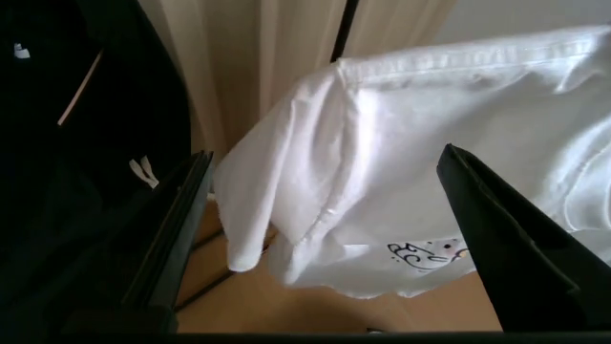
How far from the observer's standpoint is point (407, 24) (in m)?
0.999

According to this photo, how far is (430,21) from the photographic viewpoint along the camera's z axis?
41.10 inches

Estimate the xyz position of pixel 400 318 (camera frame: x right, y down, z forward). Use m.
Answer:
(0.377, 0.563, 1.181)

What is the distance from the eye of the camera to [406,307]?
1.207m

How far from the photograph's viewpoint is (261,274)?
4.006ft

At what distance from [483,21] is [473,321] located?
1177 millimetres

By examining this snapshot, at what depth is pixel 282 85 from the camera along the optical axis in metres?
0.951

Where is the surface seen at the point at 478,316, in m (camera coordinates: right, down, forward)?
(0.698, 0.573, 1.211)

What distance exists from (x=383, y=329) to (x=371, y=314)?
0.063m

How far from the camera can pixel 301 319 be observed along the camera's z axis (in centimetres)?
114.9

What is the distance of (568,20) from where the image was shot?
1.086m

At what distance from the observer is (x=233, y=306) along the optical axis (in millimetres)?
1152

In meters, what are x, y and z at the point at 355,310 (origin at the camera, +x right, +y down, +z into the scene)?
(0.205, 0.531, 1.186)

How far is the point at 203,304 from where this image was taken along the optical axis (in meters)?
1.147
